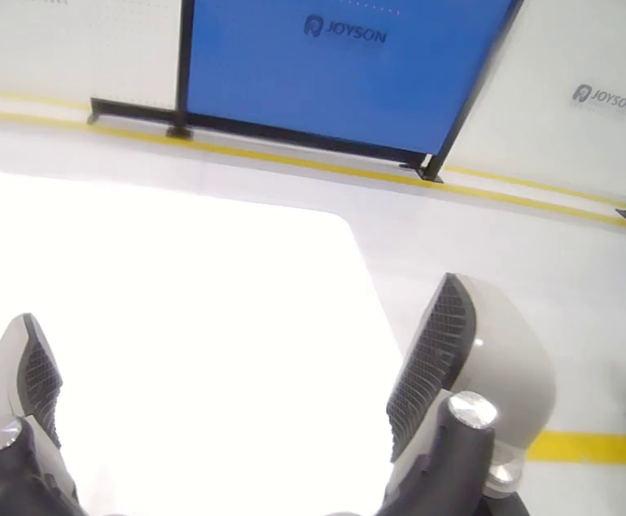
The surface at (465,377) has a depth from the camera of 0.09 m.
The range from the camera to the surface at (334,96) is 2.11 m.
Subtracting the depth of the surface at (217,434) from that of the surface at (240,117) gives 1.84 m.
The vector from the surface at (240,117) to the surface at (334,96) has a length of 0.49 m.
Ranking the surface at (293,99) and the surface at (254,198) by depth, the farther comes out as the surface at (293,99).
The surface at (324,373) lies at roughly 0.35 m from the camera.
